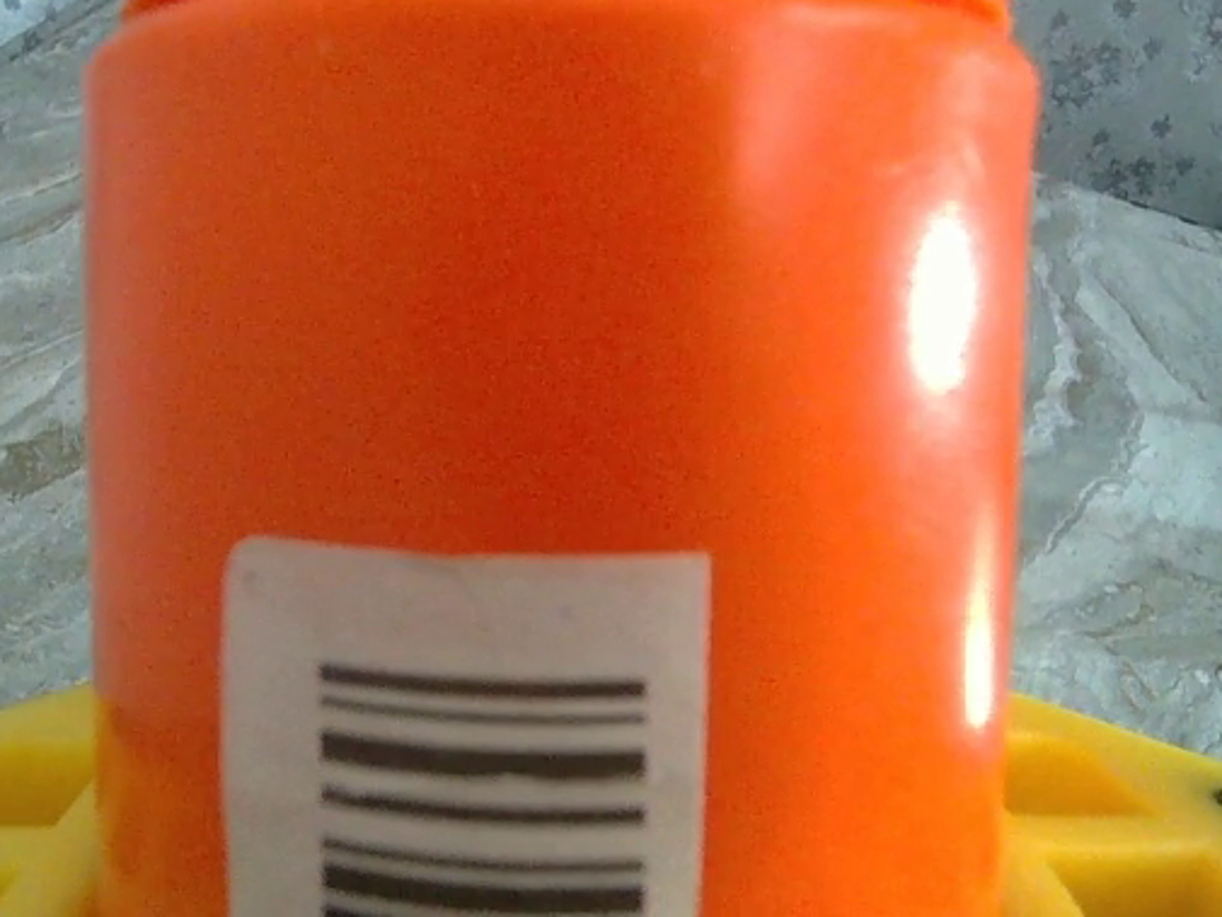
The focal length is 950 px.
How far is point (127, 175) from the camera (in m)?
0.053
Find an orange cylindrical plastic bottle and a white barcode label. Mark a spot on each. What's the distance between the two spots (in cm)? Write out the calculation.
Orange cylindrical plastic bottle: pixel (562, 112), depth ≈ 4.4 cm
White barcode label: pixel (465, 736), depth ≈ 4.8 cm
Offset in the image plane ≈ 3.1 cm
Depth offset = 4.8 − 4.4 = 0.4 cm
Distance = √(offset in the image plane² + depth offset²) = √(3.1² + 0.4²) = 3.1 cm
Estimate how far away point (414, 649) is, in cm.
4.7
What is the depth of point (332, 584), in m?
0.048
